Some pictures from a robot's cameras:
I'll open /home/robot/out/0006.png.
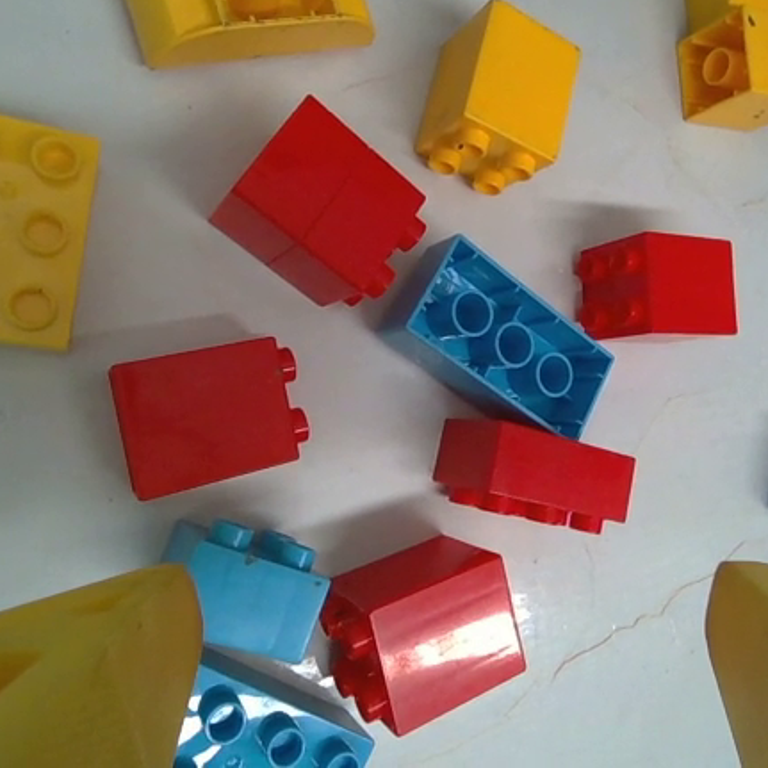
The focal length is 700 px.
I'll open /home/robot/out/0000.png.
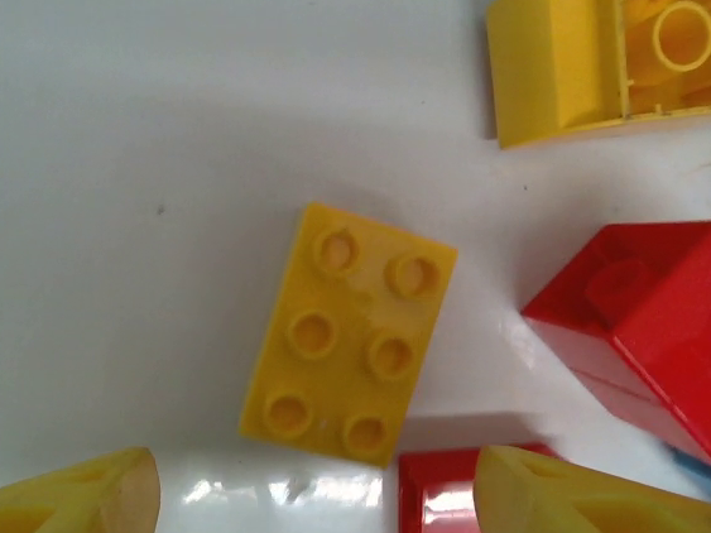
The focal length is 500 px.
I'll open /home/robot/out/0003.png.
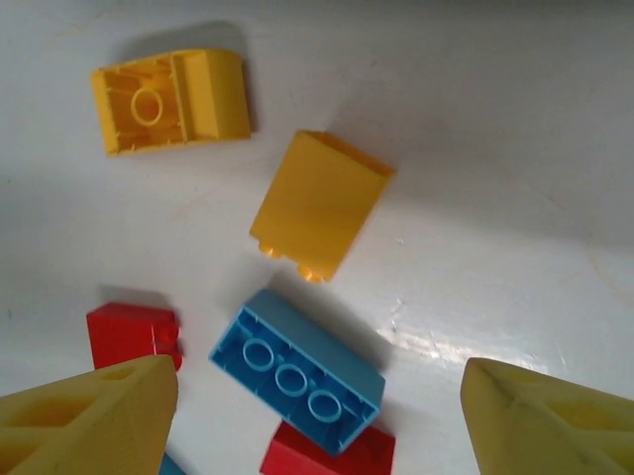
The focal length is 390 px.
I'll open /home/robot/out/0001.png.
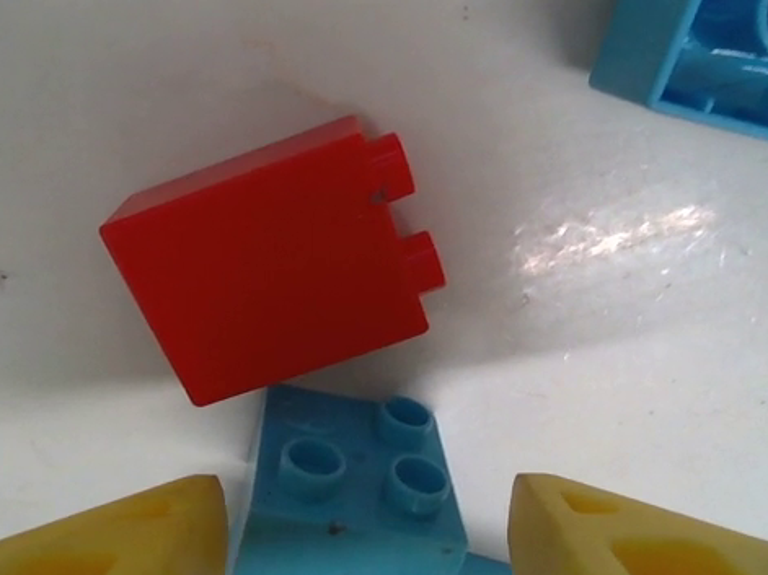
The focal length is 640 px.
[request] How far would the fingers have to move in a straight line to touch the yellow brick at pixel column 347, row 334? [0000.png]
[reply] 1.1 in
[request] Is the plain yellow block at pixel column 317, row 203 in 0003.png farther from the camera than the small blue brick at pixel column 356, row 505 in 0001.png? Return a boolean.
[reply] True
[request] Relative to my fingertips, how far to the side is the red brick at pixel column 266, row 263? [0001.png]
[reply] Left 0.6 in
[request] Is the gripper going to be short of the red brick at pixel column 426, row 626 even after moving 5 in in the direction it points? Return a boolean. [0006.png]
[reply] False
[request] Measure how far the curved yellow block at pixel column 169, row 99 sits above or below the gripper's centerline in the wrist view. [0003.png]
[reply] Up 2.1 in
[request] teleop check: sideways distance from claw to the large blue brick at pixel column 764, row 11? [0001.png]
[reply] Right 1.8 in
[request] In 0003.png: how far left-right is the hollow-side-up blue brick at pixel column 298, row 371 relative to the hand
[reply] Left 0.3 in
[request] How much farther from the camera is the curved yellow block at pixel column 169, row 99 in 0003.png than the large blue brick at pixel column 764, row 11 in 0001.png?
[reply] 2.7 in
